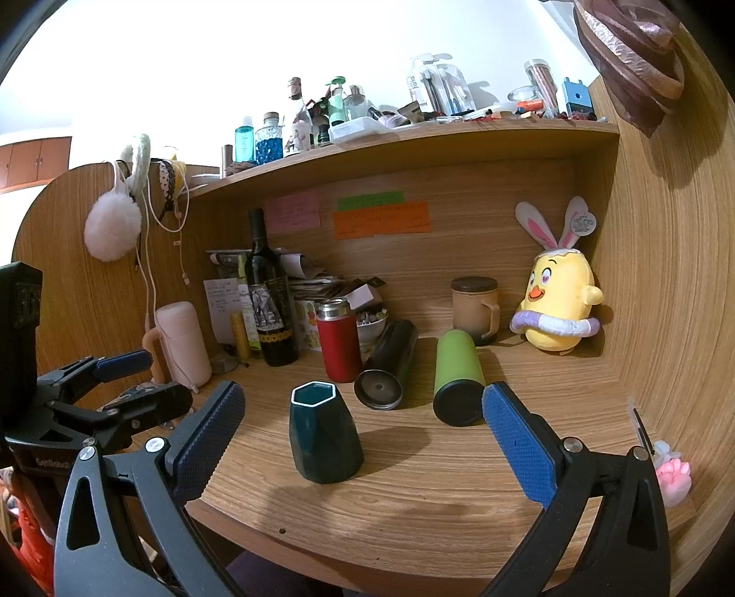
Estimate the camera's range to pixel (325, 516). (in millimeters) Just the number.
200
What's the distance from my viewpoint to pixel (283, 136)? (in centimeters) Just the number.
40.2
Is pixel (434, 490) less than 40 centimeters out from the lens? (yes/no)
Yes
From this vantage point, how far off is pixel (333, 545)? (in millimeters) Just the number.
168
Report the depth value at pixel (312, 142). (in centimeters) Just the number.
41.1
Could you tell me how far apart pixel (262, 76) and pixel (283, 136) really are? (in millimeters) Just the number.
420
